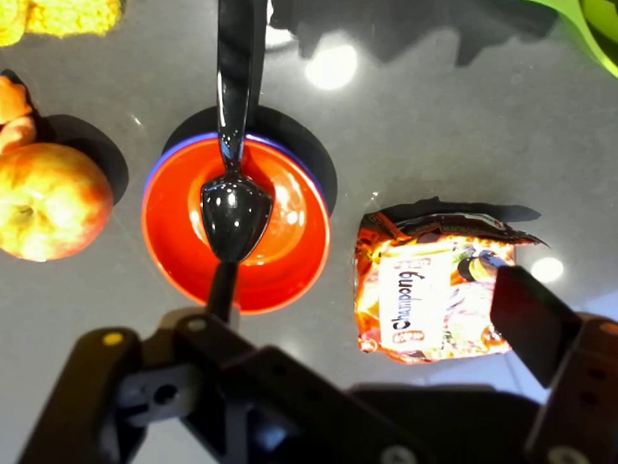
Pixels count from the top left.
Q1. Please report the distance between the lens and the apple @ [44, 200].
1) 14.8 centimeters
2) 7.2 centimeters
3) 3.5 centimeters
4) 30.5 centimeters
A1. 4) 30.5 centimeters

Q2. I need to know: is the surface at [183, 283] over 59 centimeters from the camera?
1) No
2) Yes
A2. 1) No

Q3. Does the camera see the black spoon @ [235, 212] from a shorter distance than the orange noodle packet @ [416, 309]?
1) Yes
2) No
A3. 1) Yes

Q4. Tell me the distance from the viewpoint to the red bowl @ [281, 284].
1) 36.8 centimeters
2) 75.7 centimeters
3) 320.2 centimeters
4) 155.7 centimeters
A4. 1) 36.8 centimeters

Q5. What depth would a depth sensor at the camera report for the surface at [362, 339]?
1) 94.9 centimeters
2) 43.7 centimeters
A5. 2) 43.7 centimeters

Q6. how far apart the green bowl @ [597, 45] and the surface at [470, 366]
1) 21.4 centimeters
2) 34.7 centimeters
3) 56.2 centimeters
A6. 2) 34.7 centimeters

